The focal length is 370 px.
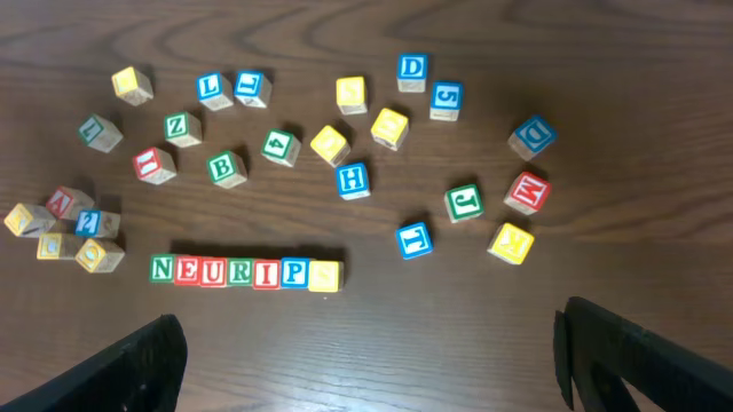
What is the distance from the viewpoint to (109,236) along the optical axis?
44.2cm

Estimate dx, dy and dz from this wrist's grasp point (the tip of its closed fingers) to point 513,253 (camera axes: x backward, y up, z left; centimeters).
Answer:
(-25.7, -1.2, -14.3)

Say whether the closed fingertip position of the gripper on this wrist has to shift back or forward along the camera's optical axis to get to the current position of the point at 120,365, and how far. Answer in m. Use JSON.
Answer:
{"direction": "back", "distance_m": 0.021}

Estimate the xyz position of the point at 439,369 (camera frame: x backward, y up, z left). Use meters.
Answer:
(-0.373, -0.166, -0.077)

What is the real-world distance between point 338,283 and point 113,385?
30.9cm

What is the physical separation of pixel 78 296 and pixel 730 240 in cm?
70.8

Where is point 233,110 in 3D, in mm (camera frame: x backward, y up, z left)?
(-457, 116, 160)

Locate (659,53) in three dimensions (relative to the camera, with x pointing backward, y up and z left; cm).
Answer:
(-39.1, 16.0, -31.5)

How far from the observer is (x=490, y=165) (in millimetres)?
398

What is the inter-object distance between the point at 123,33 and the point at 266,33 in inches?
8.26

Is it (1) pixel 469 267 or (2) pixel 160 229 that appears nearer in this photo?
(1) pixel 469 267

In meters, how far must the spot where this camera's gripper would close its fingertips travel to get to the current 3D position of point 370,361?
0.32

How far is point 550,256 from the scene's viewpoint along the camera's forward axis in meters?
0.37

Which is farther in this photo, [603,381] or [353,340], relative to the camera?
[353,340]

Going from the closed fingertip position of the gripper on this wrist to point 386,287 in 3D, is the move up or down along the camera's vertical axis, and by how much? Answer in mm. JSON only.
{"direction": "down", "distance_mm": 54}

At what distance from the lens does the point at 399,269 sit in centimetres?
39.5

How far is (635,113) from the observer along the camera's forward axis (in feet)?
1.26

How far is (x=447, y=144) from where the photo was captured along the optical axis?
0.41 metres

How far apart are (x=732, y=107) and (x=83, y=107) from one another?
757 mm

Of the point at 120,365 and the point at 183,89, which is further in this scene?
the point at 183,89

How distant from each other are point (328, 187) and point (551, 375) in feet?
0.97

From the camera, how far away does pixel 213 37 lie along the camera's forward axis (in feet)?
1.57

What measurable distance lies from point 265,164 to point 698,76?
47.3 centimetres

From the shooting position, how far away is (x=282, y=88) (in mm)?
452

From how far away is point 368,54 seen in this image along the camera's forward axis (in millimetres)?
442

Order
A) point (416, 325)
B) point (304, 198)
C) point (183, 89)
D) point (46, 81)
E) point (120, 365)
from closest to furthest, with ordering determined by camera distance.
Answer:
point (120, 365), point (416, 325), point (304, 198), point (183, 89), point (46, 81)

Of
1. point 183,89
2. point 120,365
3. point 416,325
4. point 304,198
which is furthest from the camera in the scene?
point 183,89
